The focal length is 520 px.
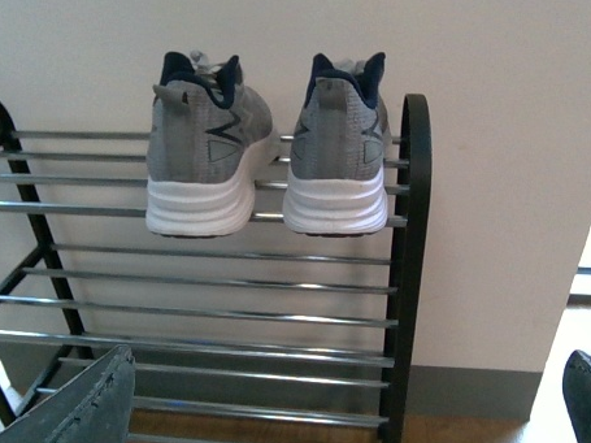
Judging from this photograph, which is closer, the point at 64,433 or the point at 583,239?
the point at 64,433

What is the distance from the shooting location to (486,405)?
837 millimetres

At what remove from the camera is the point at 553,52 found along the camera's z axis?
537 millimetres

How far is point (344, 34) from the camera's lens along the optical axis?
21.62 inches

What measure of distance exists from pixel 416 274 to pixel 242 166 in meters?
0.178

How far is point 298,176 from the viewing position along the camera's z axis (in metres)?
0.384

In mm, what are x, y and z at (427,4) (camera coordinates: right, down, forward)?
(133, -218, 526)

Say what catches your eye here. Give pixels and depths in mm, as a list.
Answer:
- shoe rack [412, 256]: 439 mm

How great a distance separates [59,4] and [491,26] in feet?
1.492

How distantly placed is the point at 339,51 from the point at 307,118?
0.740ft

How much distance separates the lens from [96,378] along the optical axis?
8.5cm

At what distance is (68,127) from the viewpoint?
2.093 feet

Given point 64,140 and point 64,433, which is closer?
point 64,433

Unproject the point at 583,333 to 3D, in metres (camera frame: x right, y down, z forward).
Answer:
(0.624, 0.241, 1.087)

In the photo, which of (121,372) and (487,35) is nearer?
(121,372)

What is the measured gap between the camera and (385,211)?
0.406 m

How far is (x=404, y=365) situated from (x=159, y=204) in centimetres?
28.9

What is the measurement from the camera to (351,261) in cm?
66.1
